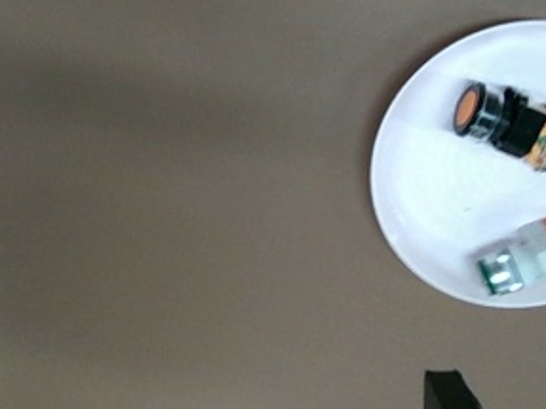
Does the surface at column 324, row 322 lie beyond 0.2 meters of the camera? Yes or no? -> yes
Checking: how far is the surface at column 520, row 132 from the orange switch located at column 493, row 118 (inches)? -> It's about 0.7 inches.
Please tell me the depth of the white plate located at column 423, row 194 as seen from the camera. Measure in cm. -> 47.1 centimeters.
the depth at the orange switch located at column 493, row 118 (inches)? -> Roughly 16.6 inches from the viewpoint.
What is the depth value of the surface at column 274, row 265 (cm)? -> 49.9 centimeters.
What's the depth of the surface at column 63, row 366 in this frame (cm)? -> Around 53.8 centimeters.
